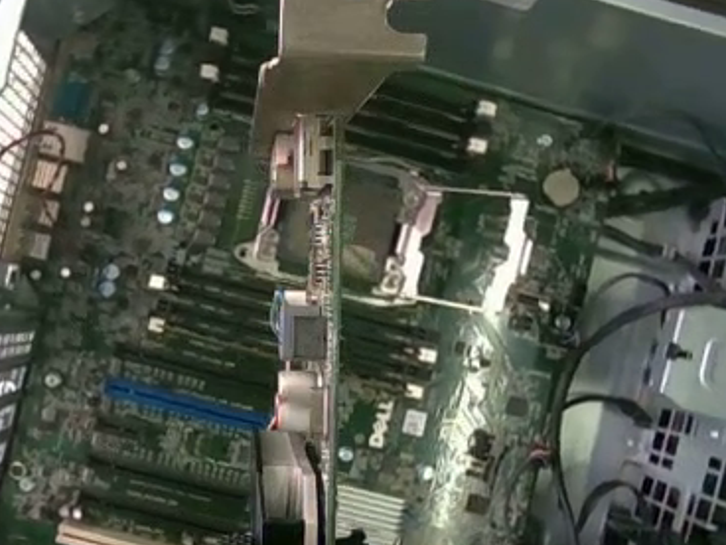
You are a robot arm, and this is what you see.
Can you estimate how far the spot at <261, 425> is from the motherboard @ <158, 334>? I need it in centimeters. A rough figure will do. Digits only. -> 7
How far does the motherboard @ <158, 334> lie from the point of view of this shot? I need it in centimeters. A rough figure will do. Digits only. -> 41
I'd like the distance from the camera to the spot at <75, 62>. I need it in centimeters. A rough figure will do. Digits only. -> 41
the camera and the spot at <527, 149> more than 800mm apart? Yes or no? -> No.
